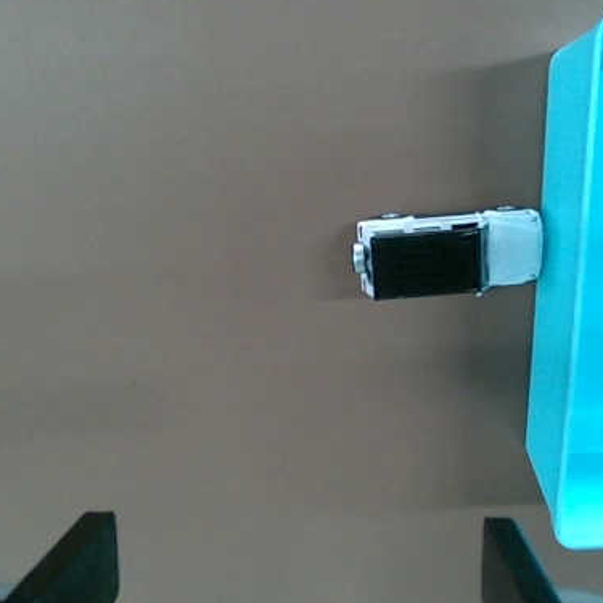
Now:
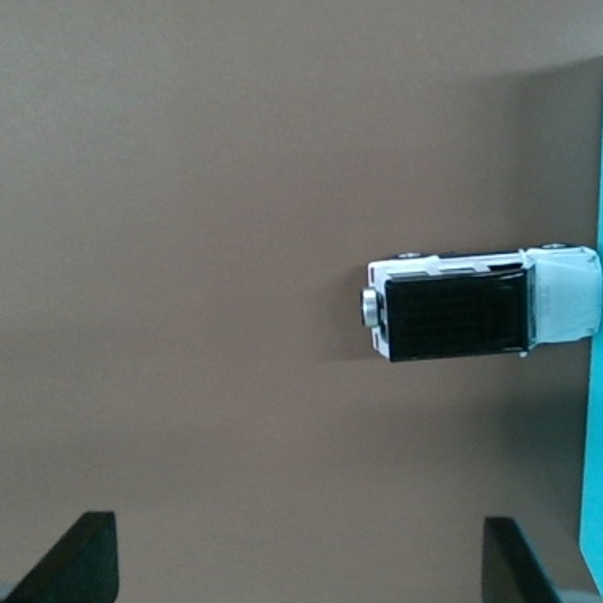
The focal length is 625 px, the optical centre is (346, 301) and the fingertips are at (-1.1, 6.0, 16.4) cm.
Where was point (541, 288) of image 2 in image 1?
[492, 242]
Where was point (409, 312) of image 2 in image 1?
[389, 262]
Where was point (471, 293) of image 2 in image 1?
[437, 247]
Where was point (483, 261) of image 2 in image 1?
[448, 221]
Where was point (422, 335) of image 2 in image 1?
[399, 279]
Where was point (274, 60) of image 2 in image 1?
[280, 55]
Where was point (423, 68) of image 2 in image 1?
[403, 63]
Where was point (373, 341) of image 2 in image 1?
[361, 284]
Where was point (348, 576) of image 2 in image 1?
[343, 476]
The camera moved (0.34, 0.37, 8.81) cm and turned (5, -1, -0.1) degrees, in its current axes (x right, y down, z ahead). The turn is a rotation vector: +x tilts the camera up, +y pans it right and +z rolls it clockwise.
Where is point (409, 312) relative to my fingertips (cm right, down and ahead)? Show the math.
In image 1: (389, 262)
Lens distortion: small
Without the rotation = (389, 262) rotated by (-5, 1, 0.1) degrees = (400, 317)
Shift in x = 400 - 409 = -9 px, too small to triangulate
Estimated depth ≈ 30.9 cm
Right of the camera = (x - centre x) * depth / focal length = (409 - 346) * 30.9 / 625 = 3.1 cm
Down from the camera = (y - centre y) * depth / focal length = (312 - 301) * 30.9 / 625 = 0.5 cm
Offset = (right, down, depth) - fingertips = (3.1, 0.5, 30.9) - (-1.1, 6.0, 16.4) = (4.2, -5.5, 14.5) cm
Would the fingertips close on that exact spot? no
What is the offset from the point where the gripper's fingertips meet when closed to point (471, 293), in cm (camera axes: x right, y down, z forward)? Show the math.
In image 1: (437, 247)
Lens distortion: small
Without the rotation = (437, 247) rotated by (-5, 1, 0.1) degrees = (448, 302)
Shift in x = 448 - 471 = -23 px
Pixels from centre = 448 - 346 = 102 px
Depth = (focal length * move right - pixels from centre * move ahead) / shift = (625 * 0.34 - 102 * 8.81) / (-23) = (212.5 - 898.62) / (-23) = -686.12 / (-23) = 29.8 cm
Right of the camera = (x - centre x) * depth / focal length = (471 - 346) * 29.8 / 625 = 6.0 cm
Down from the camera = (y - centre y) * depth / focal length = (293 - 301) * 29.8 / 625 = -0.4 cm
Offset = (right, down, depth) - fingertips = (6.0, -0.4, 29.8) - (-1.1, 6.0, 16.4) = (7.1, -6.4, 13.4) cm
Would the fingertips close on that exact spot? no
